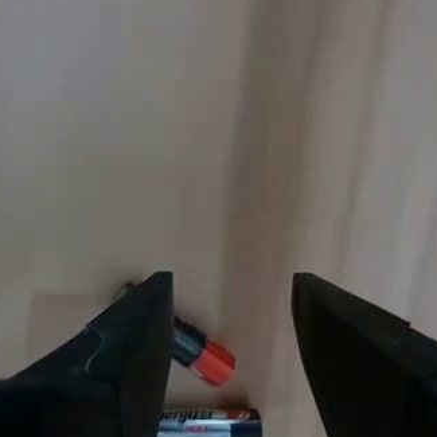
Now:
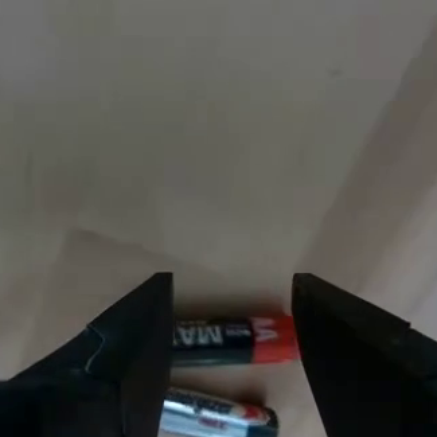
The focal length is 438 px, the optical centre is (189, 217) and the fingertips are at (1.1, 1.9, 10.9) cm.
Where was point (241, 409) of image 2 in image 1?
[222, 413]
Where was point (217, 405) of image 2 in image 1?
[199, 413]
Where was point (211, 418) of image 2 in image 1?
[195, 425]
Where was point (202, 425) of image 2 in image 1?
[188, 434]
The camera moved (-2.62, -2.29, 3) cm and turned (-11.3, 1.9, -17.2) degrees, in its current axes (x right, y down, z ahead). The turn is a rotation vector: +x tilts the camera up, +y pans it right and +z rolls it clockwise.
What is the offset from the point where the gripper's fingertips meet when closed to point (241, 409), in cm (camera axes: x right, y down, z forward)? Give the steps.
In image 1: (222, 413)
Lens distortion: small
Without the rotation = (222, 413) rotated by (11.3, -1.9, 17.2) degrees = (163, 317)
Shift in y = 317 - 409 = -92 px
Pixels from centre = 317 - 217 = 100 px
Depth = (focal length * move down - pixels from centre * move ahead) / shift = (438 * (-2.29) - 100 * 3) / (-92) = (-1003.02 - 300) / (-92) = -1303.02 / (-92) = 14.2 cm
Right of the camera = (x - centre x) * depth / focal length = (241 - 189) * 14.2 / 438 = 1.7 cm
Down from the camera = (y - centre y) * depth / focal length = (409 - 217) * 14.2 / 438 = 6.2 cm
Offset = (right, down, depth) - fingertips = (1.7, 6.2, 14.2) - (1.1, 1.9, 10.9) = (0.6, 4.3, 3.3) cm
Between the fingers? no
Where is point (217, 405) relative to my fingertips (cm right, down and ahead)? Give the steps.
In image 1: (199, 413)
Lens distortion: small
Without the rotation = (199, 413) rotated by (11.3, -1.9, 17.2) degrees = (142, 311)
Shift in y = 311 - 405 = -94 px
Pixels from centre = 311 - 217 = 94 px
Depth = (focal length * move down - pixels from centre * move ahead) / shift = (438 * (-2.29) - 94 * 3) / (-94) = (-1003.02 - 282) / (-94) = -1285.02 / (-94) = 13.7 cm
Right of the camera = (x - centre x) * depth / focal length = (217 - 189) * 13.7 / 438 = 0.9 cm
Down from the camera = (y - centre y) * depth / focal length = (405 - 217) * 13.7 / 438 = 5.9 cm
Offset = (right, down, depth) - fingertips = (0.9, 5.9, 13.7) - (1.1, 1.9, 10.9) = (-0.2, 4.0, 2.8) cm
Between the fingers? no
